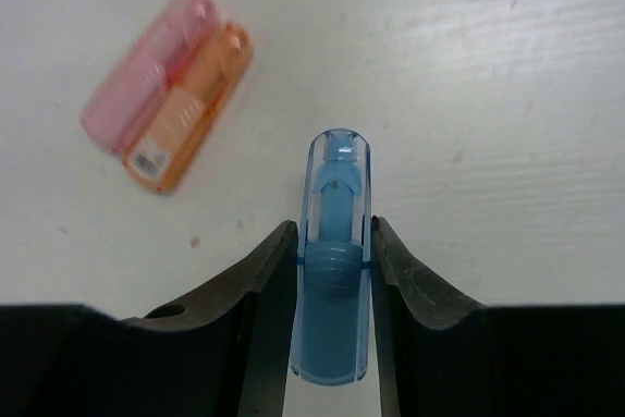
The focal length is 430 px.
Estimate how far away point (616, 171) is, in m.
0.18
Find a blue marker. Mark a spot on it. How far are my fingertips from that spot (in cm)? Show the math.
Where the fingertips would meet: pixel (335, 228), depth ~ 14.9 cm
Blue marker: pixel (330, 328), depth ~ 12.7 cm
Forward = object depth - fingertip depth = 12.7 - 14.9 = -2.2 cm
Right of the fingertips ~ -0.1 cm
Down from the fingertips ~ 2.7 cm
Straight-line distance = sqrt(forward**2 + right**2 + down**2) = sqrt((-2.2)**2 + (-0.1)**2 + 2.7**2) = 3.5 cm
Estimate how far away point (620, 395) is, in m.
0.03
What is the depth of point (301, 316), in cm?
12.8
